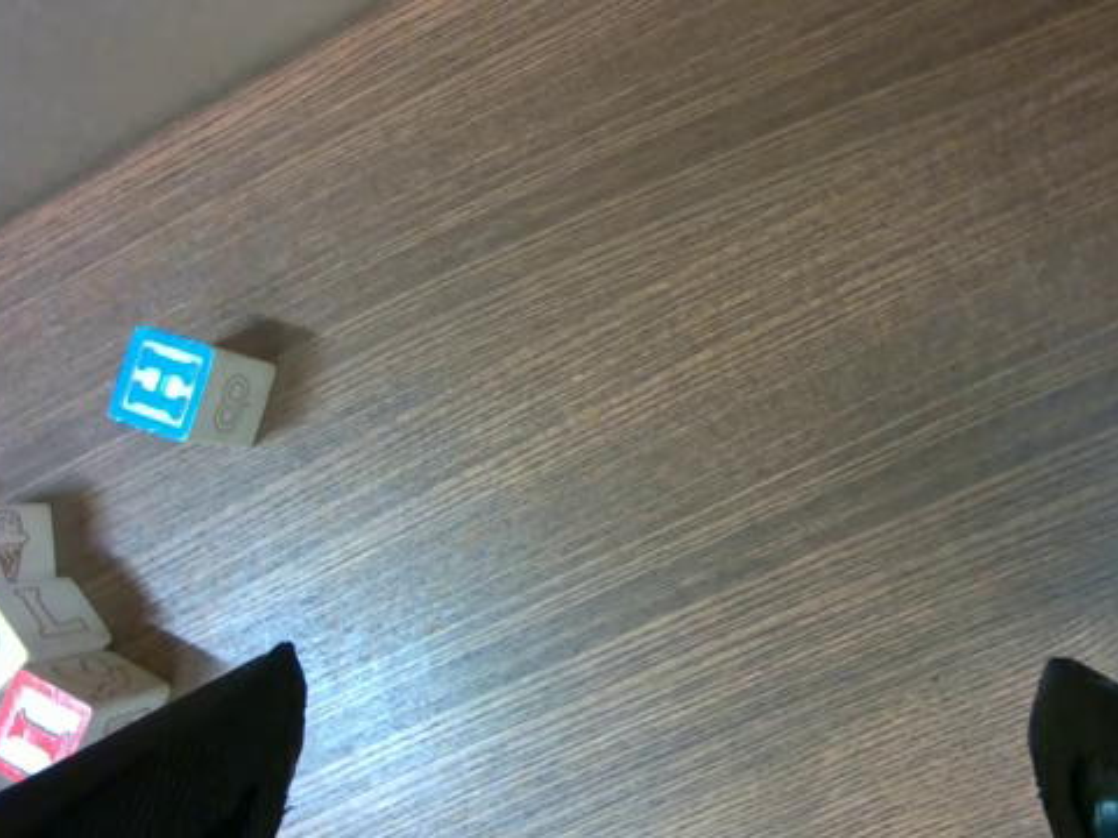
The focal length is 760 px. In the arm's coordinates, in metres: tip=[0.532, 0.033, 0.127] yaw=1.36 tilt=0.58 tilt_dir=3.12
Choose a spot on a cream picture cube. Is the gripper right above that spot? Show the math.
Cream picture cube: pixel (47, 608)
Where the gripper would land: (724, 596)
Error right in the image: about -0.218 m
Error up in the image: about -0.007 m
Image right, in the arm's axes = (cos(yaw), sin(yaw)) = (cos(1.36), sin(1.36)) = (0.209, 0.978)
Image up, in the arm's axes = (-sin(yaw), cos(yaw)) = (-0.978, 0.209)
Move = error right * image right + error up * image up = -0.218 * (0.209, 0.978) + (-0.007) * (-0.978, 0.209) = (-0.039, -0.215) m
Target = tip + move = (0.532, 0.033) + (-0.039, -0.215) = (0.493, -0.182) m
Distance to move = sqrt((-0.039)^2 + (-0.215)^2) = 0.219 m
Lined up (within 0.02 m)? 0.219 >= 0.02, so no
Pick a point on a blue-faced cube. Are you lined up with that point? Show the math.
Blue-faced cube: pixel (192, 392)
Where the gripper would land: (724, 596)
Error right in the image: about -0.159 m
Error up in the image: about 0.061 m
Image right, in the arm's axes = (cos(yaw), sin(yaw)) = (cos(1.36), sin(1.36)) = (0.209, 0.978)
Image up, in the arm's axes = (-sin(yaw), cos(yaw)) = (-0.978, 0.209)
Move = error right * image right + error up * image up = -0.159 * (0.209, 0.978) + 0.061 * (-0.978, 0.209) = (-0.093, -0.143) m
Target = tip + move = (0.532, 0.033) + (-0.093, -0.143) = (0.439, -0.110) m
Distance to move = sqrt((-0.093)^2 + (-0.143)^2) = 0.171 m
Lined up (within 0.02 m)? 0.171 >= 0.02, so no
